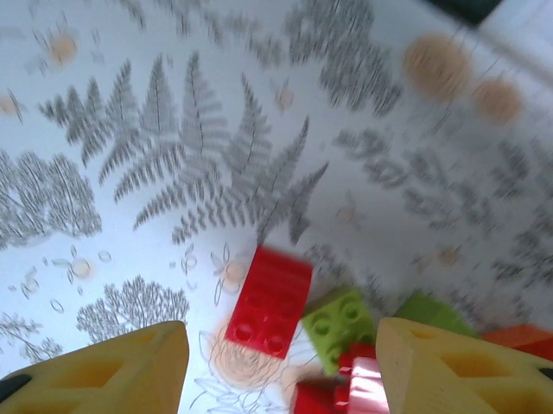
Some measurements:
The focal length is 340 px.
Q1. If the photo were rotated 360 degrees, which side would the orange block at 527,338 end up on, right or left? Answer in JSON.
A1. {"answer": "right"}

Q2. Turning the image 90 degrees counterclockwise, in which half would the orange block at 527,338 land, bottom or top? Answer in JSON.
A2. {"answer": "top"}

